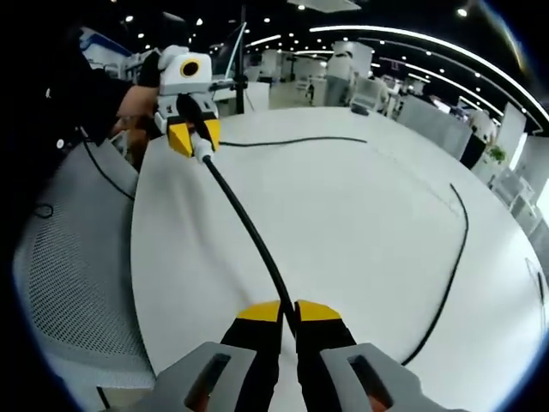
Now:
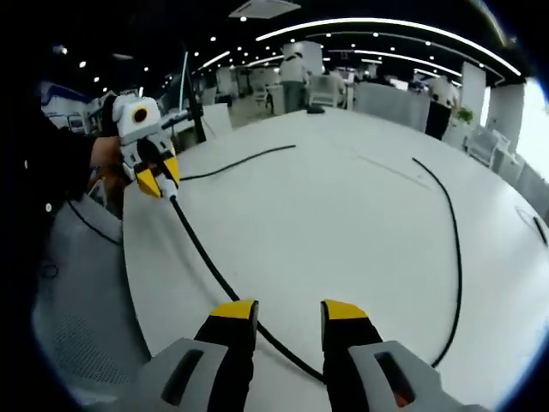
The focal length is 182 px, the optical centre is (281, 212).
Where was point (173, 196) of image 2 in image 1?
[208, 156]
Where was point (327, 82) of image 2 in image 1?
[371, 87]
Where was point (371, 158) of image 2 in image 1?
[409, 171]
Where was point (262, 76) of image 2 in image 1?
[307, 66]
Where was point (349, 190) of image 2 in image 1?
[385, 196]
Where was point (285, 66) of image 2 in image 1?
[333, 62]
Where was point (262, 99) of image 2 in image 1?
[303, 88]
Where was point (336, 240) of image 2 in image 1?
[367, 245]
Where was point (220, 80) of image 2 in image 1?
[264, 61]
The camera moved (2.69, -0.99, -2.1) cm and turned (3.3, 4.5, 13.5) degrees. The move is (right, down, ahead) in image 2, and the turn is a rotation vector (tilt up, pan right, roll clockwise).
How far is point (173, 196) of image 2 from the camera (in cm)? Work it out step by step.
Same point in image 1: (208, 156)
Lens distortion: too large to triangulate
Depth by eye ≈ 20.3 cm
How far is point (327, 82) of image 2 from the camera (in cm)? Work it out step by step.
Same point in image 1: (371, 87)
Lens distortion: too large to triangulate
Depth by eye ≈ 234.5 cm
